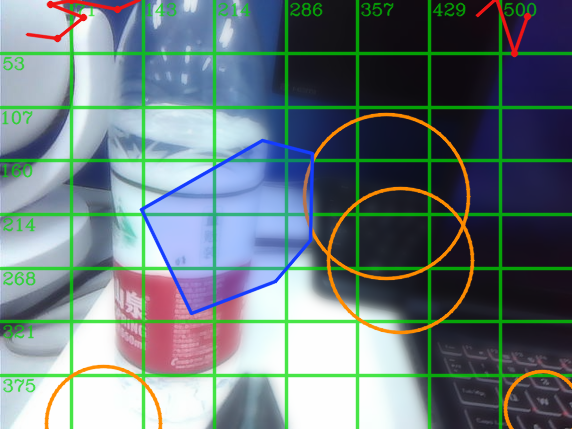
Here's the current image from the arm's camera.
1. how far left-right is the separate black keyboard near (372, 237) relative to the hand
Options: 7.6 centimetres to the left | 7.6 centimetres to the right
7.6 centimetres to the right
